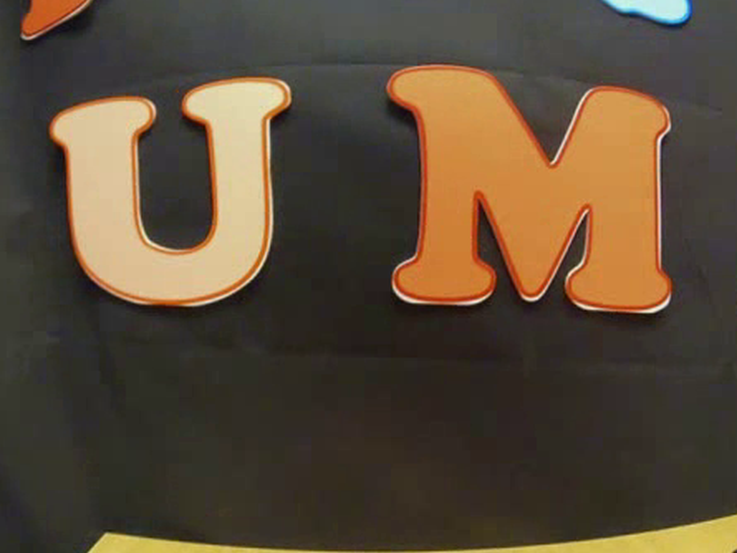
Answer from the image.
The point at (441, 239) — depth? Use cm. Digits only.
64.9
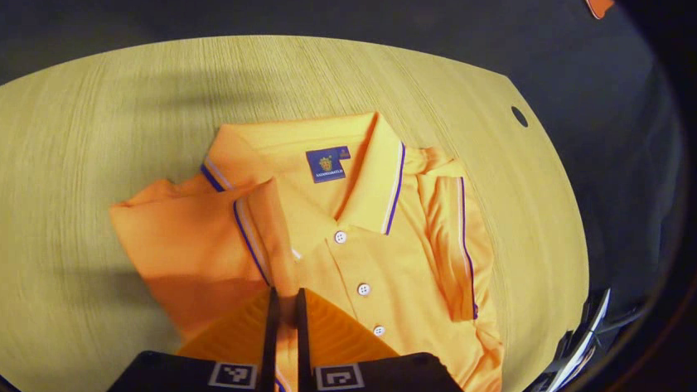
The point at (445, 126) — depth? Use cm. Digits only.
31.3
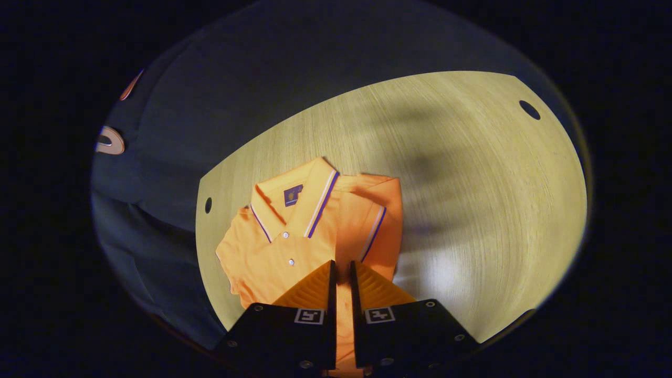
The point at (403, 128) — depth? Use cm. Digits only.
20.1
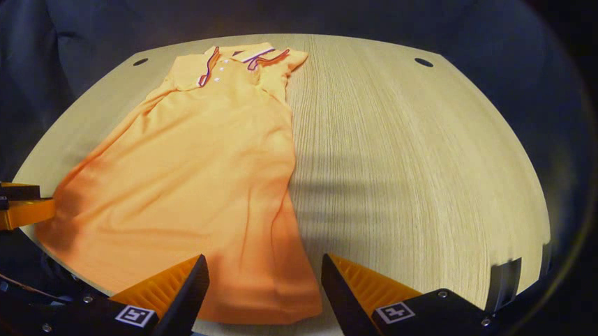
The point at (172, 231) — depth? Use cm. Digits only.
17.9
